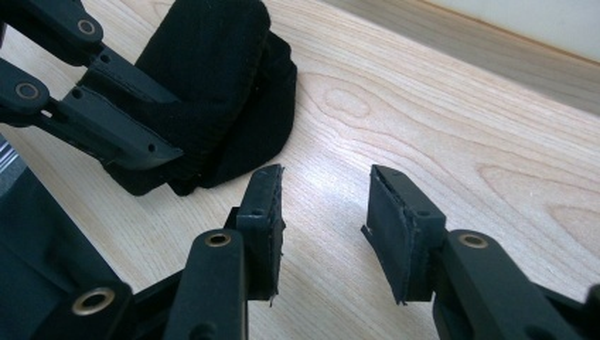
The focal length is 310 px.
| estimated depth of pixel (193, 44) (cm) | 12.6 |
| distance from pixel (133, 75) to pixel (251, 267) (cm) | 9.5 |
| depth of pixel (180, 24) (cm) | 12.9 |
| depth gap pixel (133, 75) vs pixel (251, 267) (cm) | 5.0 |
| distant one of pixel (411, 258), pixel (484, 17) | pixel (484, 17) |
